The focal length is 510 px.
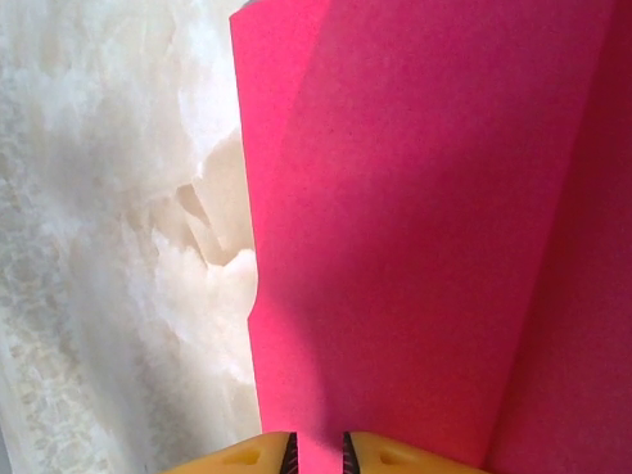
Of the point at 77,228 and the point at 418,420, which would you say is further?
the point at 77,228

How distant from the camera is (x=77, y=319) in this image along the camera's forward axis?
0.221 meters

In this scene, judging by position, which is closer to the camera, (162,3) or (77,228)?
(162,3)

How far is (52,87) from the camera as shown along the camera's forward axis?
185 millimetres

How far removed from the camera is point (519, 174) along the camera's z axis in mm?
64

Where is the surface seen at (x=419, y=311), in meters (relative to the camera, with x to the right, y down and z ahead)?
(0.016, 0.012, 0.078)

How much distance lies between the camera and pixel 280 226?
9.8cm

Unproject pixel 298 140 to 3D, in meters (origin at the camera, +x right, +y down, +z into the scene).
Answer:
(-0.003, -0.017, 0.090)

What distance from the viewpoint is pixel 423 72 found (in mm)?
70

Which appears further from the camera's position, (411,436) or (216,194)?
(216,194)

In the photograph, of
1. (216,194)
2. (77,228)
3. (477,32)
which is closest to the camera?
(477,32)

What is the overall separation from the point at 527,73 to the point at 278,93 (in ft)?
0.146

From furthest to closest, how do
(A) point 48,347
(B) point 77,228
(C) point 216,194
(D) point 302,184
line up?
(A) point 48,347 → (B) point 77,228 → (C) point 216,194 → (D) point 302,184

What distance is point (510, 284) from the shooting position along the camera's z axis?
0.067m

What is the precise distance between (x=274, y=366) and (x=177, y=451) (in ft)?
0.264

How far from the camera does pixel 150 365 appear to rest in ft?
0.547

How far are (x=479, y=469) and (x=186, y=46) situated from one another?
0.331 feet

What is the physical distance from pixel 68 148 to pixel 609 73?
17.8 centimetres

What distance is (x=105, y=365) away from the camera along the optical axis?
20.4 cm

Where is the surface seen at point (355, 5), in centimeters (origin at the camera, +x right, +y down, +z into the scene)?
(0.6, -3.4, 7.5)

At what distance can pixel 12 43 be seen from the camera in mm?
211

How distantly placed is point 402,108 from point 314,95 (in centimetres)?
1.8
